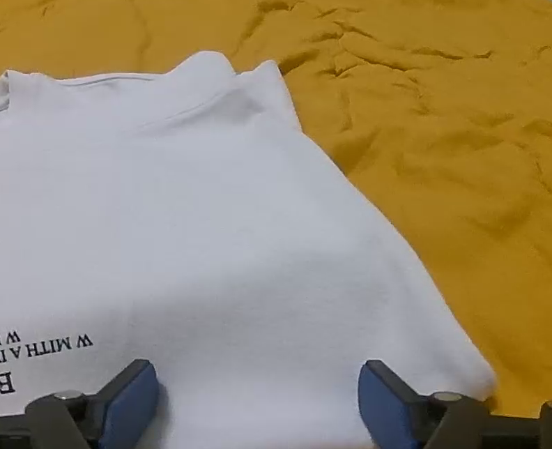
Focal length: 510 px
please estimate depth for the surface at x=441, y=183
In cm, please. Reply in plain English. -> The depth of the surface at x=441, y=183 is 23.5 cm.
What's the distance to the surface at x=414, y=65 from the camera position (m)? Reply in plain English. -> The estimated depth of the surface at x=414, y=65 from the camera is 0.360 m.
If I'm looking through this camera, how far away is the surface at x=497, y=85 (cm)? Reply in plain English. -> The distance from the camera to the surface at x=497, y=85 is 33.7 cm.
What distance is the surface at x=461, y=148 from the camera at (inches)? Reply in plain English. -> In this image, the depth of the surface at x=461, y=148 is roughly 10.2 in.
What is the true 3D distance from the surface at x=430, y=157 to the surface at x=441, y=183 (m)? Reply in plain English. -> The straight-line distance between the surface at x=430, y=157 and the surface at x=441, y=183 is 0.024 m.
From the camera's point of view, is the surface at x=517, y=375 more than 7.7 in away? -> Nope
